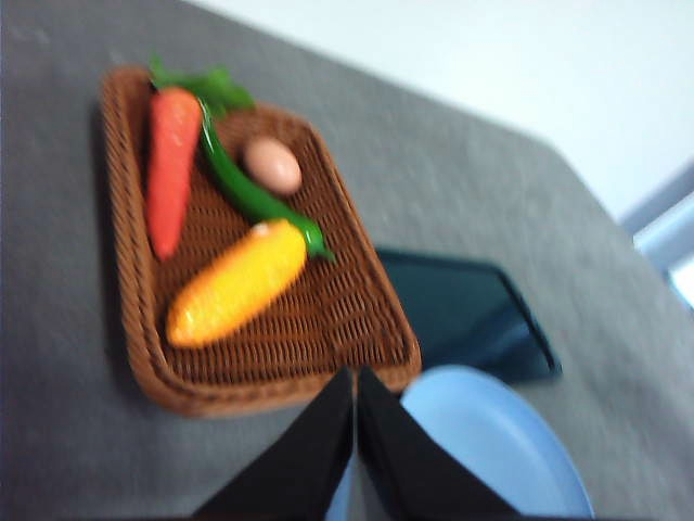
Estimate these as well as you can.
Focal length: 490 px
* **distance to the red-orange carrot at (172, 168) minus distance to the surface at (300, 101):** -28.4 cm
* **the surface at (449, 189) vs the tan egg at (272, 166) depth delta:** 27.5 cm
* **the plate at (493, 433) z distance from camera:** 43.5 cm
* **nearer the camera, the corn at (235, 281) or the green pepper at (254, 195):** the corn
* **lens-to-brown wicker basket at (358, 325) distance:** 38.7 cm
